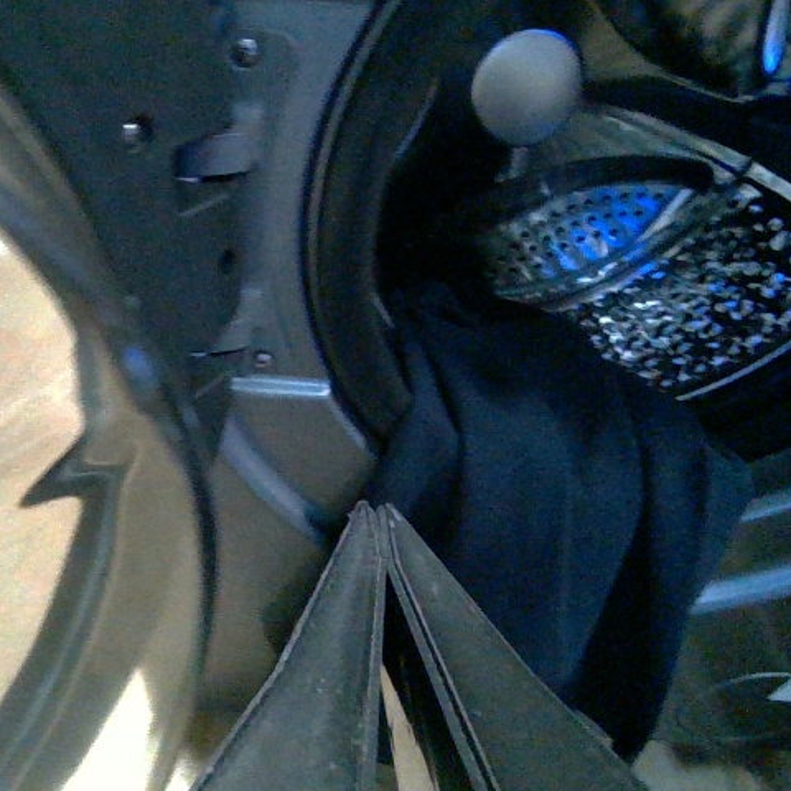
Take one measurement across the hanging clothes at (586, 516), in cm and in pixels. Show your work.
True size ≈ 25.7 cm
Edges: (400, 343), (688, 612)
Size in pixels = √((688 - 400)² + (612 - 343)²) = 394 px
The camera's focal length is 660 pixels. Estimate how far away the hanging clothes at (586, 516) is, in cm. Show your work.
Depth = focal length × true size / size in pixels = 660 × 25.7 / 394 = 43.1 cm
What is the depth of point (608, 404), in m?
0.424
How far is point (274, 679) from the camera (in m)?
0.066
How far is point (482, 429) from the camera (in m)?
0.383
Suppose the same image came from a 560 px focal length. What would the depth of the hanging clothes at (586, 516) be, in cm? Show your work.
Depth = focal length × true size / size in pixels = 560 × 25.7 / 394 = 36.5 cm
